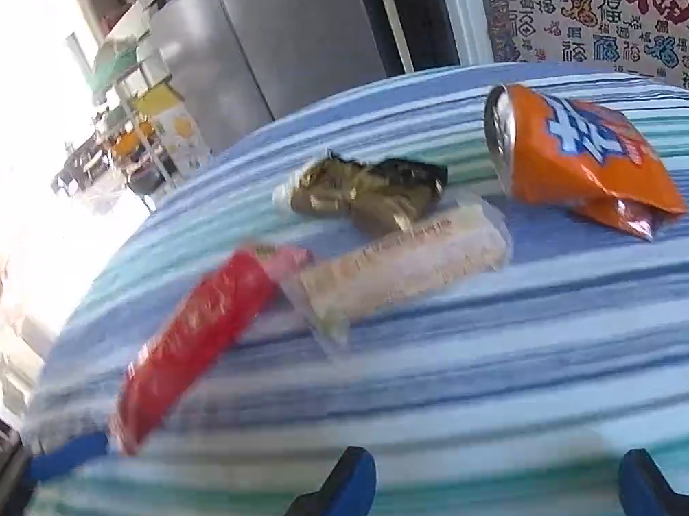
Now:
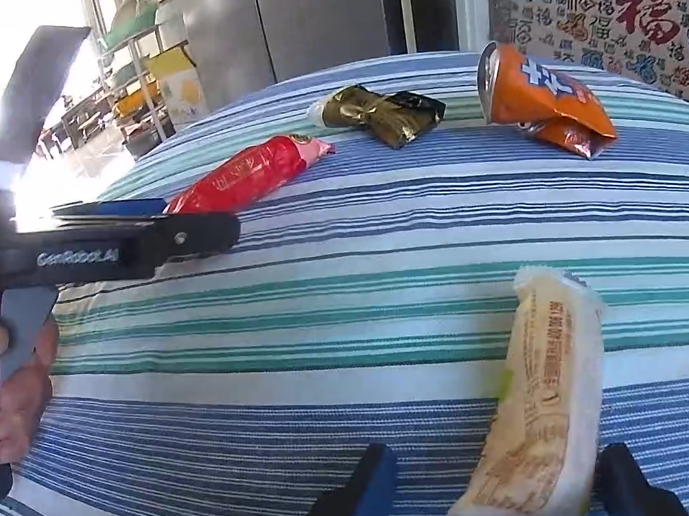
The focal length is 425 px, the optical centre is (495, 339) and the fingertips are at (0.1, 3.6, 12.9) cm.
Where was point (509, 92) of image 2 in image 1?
[535, 164]
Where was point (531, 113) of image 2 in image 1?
[569, 190]
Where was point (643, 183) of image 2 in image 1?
out of view
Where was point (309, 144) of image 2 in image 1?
[278, 258]
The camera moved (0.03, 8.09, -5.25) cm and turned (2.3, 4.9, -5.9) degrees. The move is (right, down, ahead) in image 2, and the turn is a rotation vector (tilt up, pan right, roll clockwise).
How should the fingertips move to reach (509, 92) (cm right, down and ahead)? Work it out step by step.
In image 1: (535, 164)
Lens distortion: too large to triangulate
Estimated depth ≈ 21.1 cm
Right of the camera ≈ 0.8 cm
Down from the camera ≈ -14.0 cm
Offset = (right, down, depth) - fingertips = (0.8, -14.0, 21.1) - (0.1, 3.6, 12.9) = (0.7, -17.6, 8.2) cm
If I closed now, would that point be between the fingertips? no
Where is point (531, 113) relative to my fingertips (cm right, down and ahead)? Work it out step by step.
In image 1: (569, 190)
Lens distortion: too large to triangulate
Estimated depth ≈ 22.0 cm
Right of the camera ≈ 2.1 cm
Down from the camera ≈ -13.1 cm
Offset = (right, down, depth) - fingertips = (2.1, -13.1, 22.0) - (0.1, 3.6, 12.9) = (2.0, -16.7, 9.1) cm
If I closed now, would that point be between the fingertips? no
